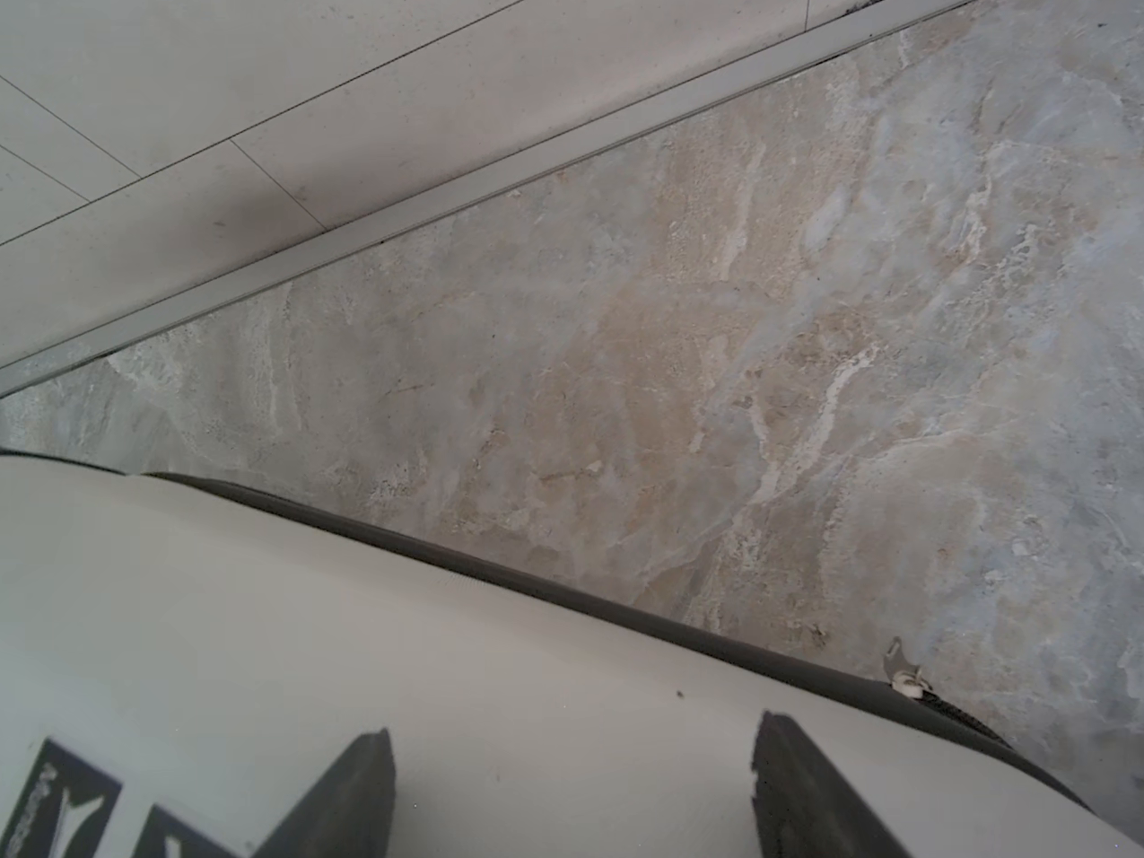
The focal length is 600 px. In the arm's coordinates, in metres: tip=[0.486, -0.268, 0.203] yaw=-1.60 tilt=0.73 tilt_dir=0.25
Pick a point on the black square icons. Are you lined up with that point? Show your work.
Black square icons: pixel (46, 826)
Going straight down, the gripper lands at: (567, 766)
Gap right in the image ≈ -0.084 m
Gap up in the image ≈ -0.008 m
Image right, in the arm's axes = (cos(yaw), sin(yaw)) = (cos(-1.60), sin(-1.60)) = (-0.029, -1.000)
Image up, in the arm's axes = (-sin(yaw), cos(yaw)) = (1.000, -0.029)
Move = gap right × image right + gap up × image up = -0.084 × (-0.029, -1.000) + (-0.008) × (1.000, -0.029) = (-0.006, 0.084) m
Goal = tip + move = (0.486, -0.268) + (-0.006, 0.084) = (0.480, -0.184) m
Distance to move = √((-0.006)² + 0.084²) = 0.084 m
Lined up (within 0.02 m)? 0.084 ≥ 0.02, so no
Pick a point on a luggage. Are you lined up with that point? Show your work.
Luggage: pixel (205, 639)
Going straight down, the gripper lands at: (567, 766)
Gap right in the image ≈ -0.070 m
Gap up in the image ≈ 0.017 m
Image right, in the arm's axes = (cos(yaw), sin(yaw)) = (cos(-1.60), sin(-1.60)) = (-0.029, -1.000)
Image up, in the arm's axes = (-sin(yaw), cos(yaw)) = (1.000, -0.029)
Move = gap right × image right + gap up × image up = -0.070 × (-0.029, -1.000) + 0.017 × (1.000, -0.029) = (0.019, 0.070) m
Goal = tip + move = (0.486, -0.268) + (0.019, 0.070) = (0.505, -0.198) m
Distance to move = √(0.019² + 0.070²) = 0.073 m
Lined up (within 0.02 m)? 0.073 ≥ 0.02, so no
